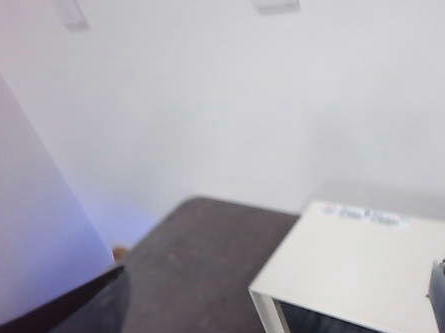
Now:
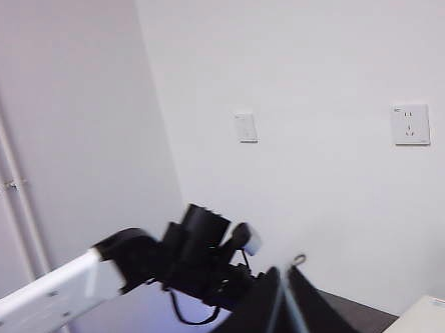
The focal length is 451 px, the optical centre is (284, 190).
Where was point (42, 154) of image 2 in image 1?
out of view
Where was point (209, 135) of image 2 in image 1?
[25, 23]
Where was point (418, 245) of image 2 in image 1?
[304, 136]
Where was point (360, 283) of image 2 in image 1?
[248, 184]
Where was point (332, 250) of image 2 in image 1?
[211, 152]
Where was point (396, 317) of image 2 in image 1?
[291, 215]
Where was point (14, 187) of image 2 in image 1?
out of view
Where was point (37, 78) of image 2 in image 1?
out of view
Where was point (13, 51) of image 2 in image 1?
out of view
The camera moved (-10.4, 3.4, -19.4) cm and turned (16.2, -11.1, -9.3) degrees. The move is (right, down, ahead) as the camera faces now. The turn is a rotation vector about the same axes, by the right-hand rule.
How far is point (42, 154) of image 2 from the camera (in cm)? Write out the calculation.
Match in image 1: out of view, so can't triangulate
Depth ≈ 138.7 cm
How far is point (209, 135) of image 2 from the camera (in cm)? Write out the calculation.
Match in image 1: (25, 23)
Lens distortion: small
Without the rotation = (25, 23) rotated by (-16.2, 11.1, 9.3) degrees = (159, 138)
Shift in x = 159 - 209 = -50 px
Pixels from centre = 159 - 284 = -125 px
Depth = (focal length · move right - pixels from centre · move ahead) / shift = (451 · (-10.4) - (-125) · (-19.4)) / (-50) = (-4690.4 - 2425) / (-50) = -7115.4 / (-50) = 142.3 cm
